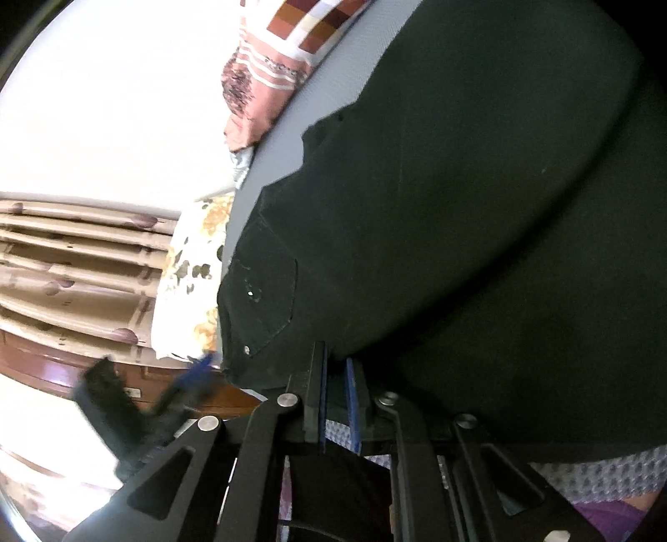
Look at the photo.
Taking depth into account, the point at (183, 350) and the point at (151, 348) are 41.4 cm apart.
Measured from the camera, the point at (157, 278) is 96.4 cm away.
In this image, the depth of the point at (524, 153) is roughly 7.3 cm.
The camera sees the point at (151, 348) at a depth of 93.3 cm.
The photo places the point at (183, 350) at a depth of 70.9 cm.
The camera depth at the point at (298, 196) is 20.7 cm.
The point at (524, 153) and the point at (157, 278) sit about 123.8 cm from each other.
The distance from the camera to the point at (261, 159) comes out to 50.5 cm.
